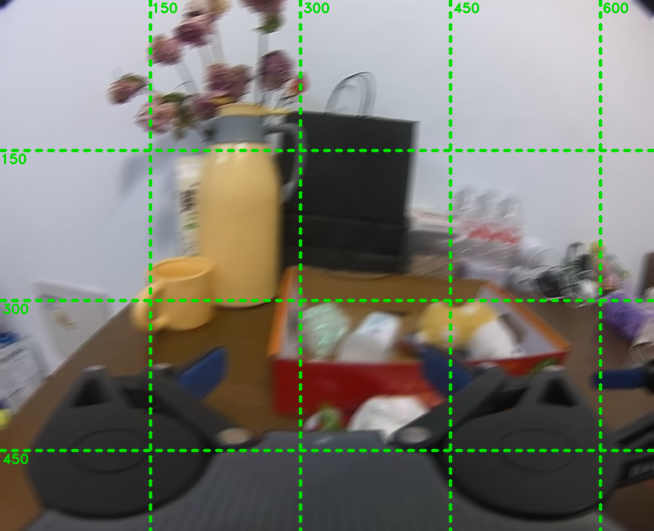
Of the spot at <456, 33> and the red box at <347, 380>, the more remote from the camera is the spot at <456, 33>.
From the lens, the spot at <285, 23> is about 52.9 centimetres away.
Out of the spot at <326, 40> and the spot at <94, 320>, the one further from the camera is the spot at <94, 320>.
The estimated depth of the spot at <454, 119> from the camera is 59.7 centimetres.
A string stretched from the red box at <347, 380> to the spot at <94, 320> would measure 96.9 centimetres.
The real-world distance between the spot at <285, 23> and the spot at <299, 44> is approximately 7.1 centimetres.
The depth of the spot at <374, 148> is 53.1 centimetres.
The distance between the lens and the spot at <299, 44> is 55.0 centimetres.
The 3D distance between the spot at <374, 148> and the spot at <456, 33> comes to 41.3 centimetres.
